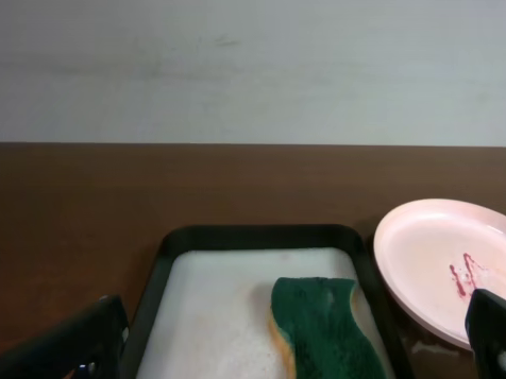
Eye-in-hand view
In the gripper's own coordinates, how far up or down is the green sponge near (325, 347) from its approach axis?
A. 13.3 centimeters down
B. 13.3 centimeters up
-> A
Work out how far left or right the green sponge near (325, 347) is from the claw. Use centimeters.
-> 2.0 centimeters right
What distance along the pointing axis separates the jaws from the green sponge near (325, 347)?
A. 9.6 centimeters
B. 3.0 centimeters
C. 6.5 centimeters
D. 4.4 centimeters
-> A
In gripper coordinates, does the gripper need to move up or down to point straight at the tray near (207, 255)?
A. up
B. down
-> B
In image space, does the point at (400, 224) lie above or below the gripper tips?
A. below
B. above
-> B
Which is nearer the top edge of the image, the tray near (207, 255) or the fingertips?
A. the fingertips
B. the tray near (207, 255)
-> B
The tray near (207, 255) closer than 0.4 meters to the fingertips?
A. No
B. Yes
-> B
